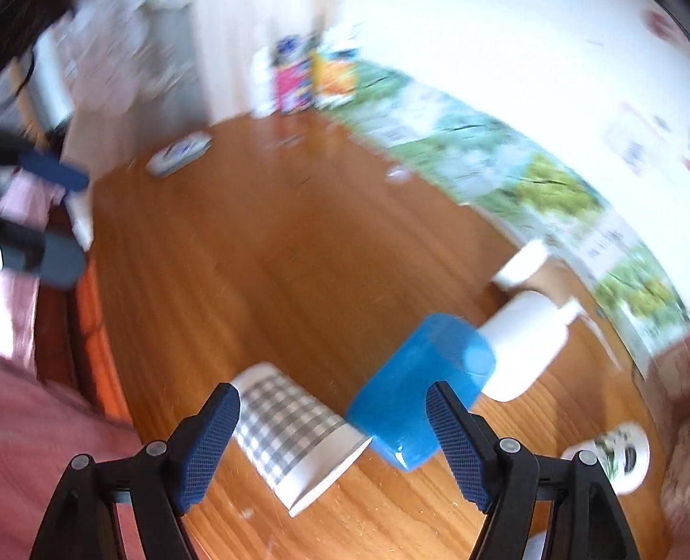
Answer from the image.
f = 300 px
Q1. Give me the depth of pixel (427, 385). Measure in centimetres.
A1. 18.0 cm, roughly.

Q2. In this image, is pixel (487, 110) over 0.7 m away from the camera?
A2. No

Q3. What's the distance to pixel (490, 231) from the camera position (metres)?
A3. I'd say 0.340 m.

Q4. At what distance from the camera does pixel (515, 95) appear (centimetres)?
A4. Depth: 30.6 cm.

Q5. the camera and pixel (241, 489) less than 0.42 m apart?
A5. Yes

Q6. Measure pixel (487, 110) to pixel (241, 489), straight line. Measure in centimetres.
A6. Estimated: 54.2 cm.

